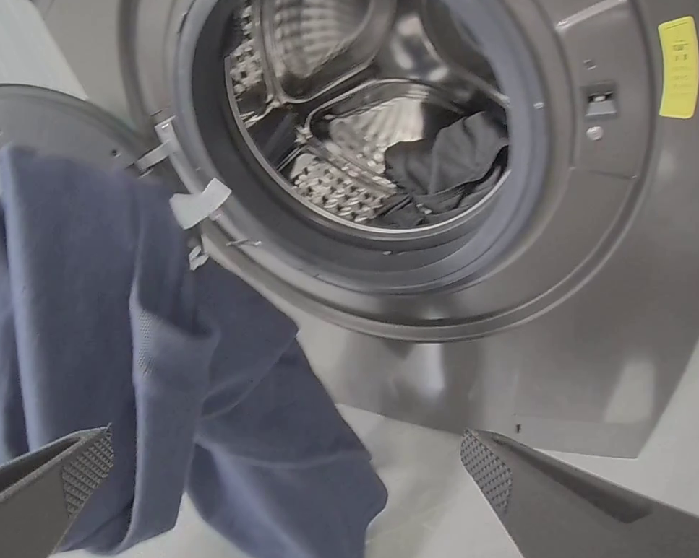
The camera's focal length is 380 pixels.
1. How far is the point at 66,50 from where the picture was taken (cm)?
30.7 cm
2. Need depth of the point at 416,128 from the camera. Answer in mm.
558 mm
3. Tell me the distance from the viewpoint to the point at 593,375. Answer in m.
0.344 m
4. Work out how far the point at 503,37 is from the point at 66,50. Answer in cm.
44.7 cm
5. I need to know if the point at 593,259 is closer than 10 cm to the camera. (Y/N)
N
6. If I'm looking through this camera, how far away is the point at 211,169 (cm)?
36.8 cm
